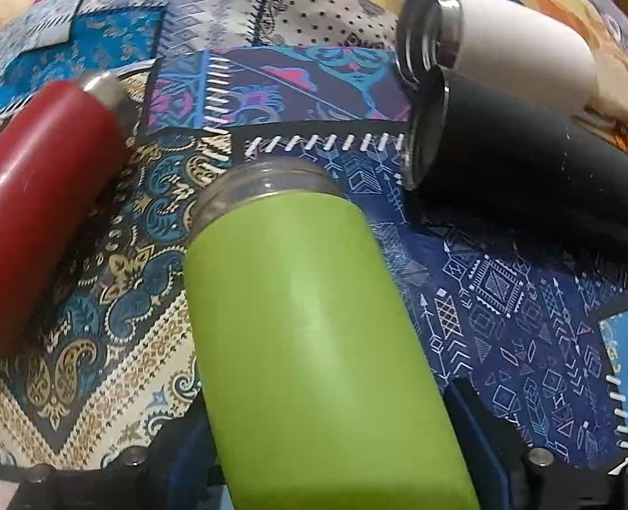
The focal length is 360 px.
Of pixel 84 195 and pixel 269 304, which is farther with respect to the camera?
pixel 84 195

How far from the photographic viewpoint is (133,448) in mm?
72

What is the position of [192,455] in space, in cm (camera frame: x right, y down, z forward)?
(-3.1, 4.8, 7.5)

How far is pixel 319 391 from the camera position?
0.070 m

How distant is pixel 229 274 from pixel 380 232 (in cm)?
9.0

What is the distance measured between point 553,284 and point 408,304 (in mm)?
91

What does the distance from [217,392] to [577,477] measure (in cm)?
8.9

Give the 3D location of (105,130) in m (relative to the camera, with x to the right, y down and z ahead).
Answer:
(-0.088, -0.054, 0.128)

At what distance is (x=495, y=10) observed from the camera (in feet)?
0.513

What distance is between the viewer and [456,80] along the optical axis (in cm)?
12.9

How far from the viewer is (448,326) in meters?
0.141

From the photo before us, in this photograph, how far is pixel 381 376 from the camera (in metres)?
0.074

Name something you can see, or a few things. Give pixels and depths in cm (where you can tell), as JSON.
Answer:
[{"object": "green cup", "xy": [327, 359], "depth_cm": 7.4}, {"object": "white cup", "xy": [515, 42], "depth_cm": 16.2}, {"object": "black cup", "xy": [544, 165], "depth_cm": 12.9}, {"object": "red cup", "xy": [16, 212]}]

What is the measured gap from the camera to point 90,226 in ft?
0.480

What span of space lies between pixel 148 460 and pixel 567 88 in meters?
0.290

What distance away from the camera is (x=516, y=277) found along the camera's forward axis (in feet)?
0.525

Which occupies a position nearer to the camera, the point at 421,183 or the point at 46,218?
the point at 46,218

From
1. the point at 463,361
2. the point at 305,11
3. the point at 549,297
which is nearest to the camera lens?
the point at 463,361
